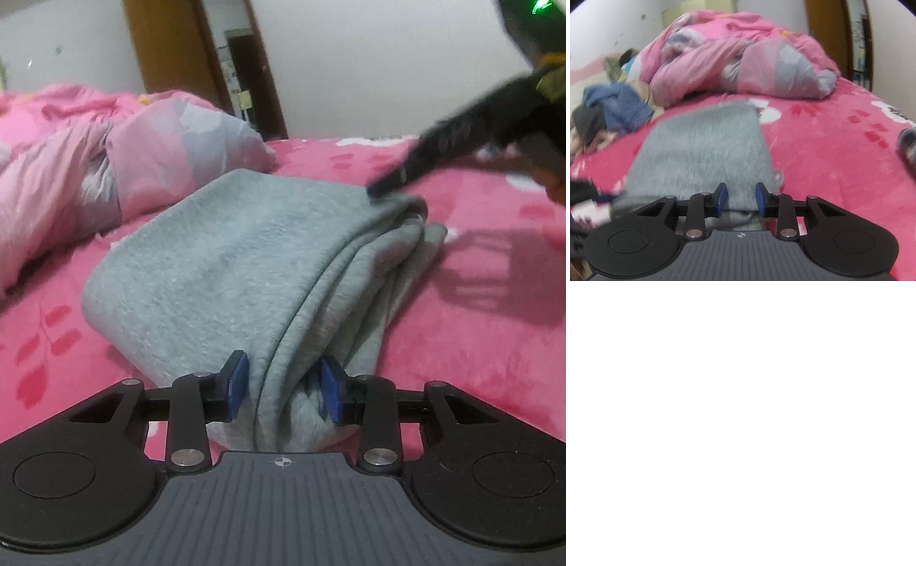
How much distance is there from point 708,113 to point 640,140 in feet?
0.986

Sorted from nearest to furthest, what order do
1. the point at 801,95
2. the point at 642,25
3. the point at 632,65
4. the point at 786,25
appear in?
the point at 801,95, the point at 632,65, the point at 642,25, the point at 786,25

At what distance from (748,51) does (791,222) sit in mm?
643

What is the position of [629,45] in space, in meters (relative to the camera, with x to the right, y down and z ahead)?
(-1.255, -1.149, 1.190)

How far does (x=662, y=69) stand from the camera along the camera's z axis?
2.082 ft

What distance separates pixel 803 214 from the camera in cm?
8.6

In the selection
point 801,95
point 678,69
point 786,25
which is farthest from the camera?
point 786,25

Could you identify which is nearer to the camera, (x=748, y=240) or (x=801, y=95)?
(x=748, y=240)

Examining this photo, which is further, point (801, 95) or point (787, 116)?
point (801, 95)

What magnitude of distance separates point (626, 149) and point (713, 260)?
1.629 ft

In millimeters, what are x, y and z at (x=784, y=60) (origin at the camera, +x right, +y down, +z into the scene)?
(146, -298, 475)

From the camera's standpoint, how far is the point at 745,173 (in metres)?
0.150

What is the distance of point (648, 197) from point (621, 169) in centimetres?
26.2

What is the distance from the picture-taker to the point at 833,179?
0.660 feet

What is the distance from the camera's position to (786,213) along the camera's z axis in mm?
73

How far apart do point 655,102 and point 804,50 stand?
0.808m

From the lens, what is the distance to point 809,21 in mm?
1433

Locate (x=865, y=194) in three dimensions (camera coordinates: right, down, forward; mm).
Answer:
(164, 61, 161)

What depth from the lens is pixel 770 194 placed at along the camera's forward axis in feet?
0.331

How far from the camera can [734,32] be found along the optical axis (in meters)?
0.720

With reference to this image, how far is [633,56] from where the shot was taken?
0.966m

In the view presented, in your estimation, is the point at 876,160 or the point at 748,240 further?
the point at 876,160

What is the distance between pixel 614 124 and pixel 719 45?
527mm
